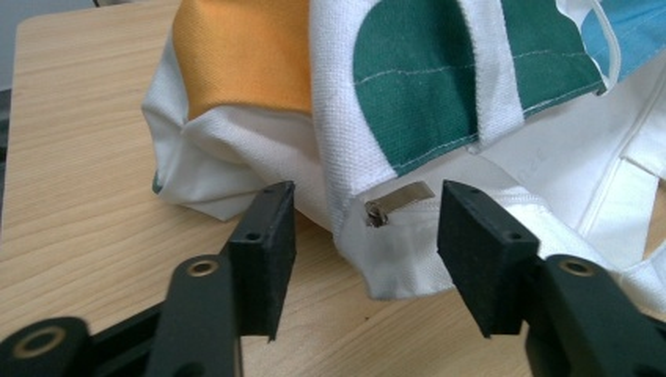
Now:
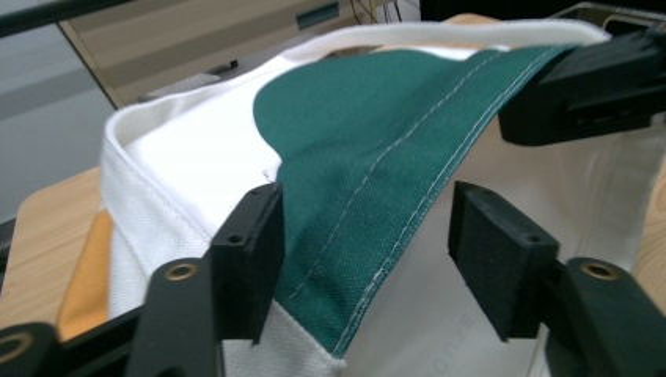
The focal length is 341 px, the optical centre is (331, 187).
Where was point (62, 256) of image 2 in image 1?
[83, 72]
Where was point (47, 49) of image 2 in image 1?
out of view
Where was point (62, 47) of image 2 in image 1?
out of view
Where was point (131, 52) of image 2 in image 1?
out of view
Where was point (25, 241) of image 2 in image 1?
[33, 54]
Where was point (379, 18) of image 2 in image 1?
out of view
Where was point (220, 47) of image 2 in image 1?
out of view
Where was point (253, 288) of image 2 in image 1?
on the gripper
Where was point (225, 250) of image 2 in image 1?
on the gripper
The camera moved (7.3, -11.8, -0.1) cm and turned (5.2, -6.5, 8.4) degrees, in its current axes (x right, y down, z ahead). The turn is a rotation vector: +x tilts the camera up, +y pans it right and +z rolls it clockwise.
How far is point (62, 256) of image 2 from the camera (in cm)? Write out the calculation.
In image 1: (83, 72)
Lens distortion: small
With the camera's turn undone = (83, 72) rotated by (-5.2, 6.5, -8.4) degrees = (132, 143)
Parallax in y = 143 - 256 = -113 px
Pixels from centre = 143 - 187 = -44 px
Depth = (focal length × move down - pixels from centre × move ahead) / parallax = (341 × (-11.8) - (-44) × (-0.1)) / (-113) = (-4023.8 - 4.4) / (-113) = -4028.2 / (-113) = 35.6 cm
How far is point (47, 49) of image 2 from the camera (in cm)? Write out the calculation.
In image 1: out of view, so can't triangulate
Depth ≈ 107.3 cm
